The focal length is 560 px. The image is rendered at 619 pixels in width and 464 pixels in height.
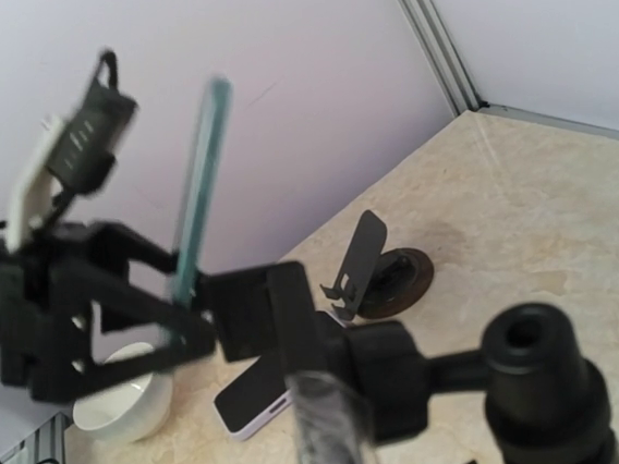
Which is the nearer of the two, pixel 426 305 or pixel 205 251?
pixel 426 305

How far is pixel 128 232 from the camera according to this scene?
0.320 m

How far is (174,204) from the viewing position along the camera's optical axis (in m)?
0.692

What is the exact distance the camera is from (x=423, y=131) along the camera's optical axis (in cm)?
81.0

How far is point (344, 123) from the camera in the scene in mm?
757

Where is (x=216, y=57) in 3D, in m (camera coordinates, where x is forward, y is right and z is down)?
(0.661, -0.114, -0.215)

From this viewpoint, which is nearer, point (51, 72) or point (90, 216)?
point (51, 72)

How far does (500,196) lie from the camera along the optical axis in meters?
0.575

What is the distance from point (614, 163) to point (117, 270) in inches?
18.58

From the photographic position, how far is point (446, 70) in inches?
30.41

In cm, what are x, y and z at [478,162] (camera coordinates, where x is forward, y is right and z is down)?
(64.7, 20.2, -8.2)

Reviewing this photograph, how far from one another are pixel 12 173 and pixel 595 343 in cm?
62.0

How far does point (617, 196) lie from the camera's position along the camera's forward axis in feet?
1.576

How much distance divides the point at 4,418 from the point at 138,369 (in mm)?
597

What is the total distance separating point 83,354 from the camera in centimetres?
23.6

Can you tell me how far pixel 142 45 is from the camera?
0.622 metres

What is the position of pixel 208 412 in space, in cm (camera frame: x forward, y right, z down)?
(55.4, -10.4, 18.7)

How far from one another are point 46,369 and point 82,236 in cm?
7.8

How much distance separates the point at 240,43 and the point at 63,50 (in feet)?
0.699

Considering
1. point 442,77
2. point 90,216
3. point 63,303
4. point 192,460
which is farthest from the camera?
point 442,77

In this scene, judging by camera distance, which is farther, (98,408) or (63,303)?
(98,408)

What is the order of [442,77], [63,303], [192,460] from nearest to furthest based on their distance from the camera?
[63,303] → [192,460] → [442,77]

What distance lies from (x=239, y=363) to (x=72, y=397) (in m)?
0.367
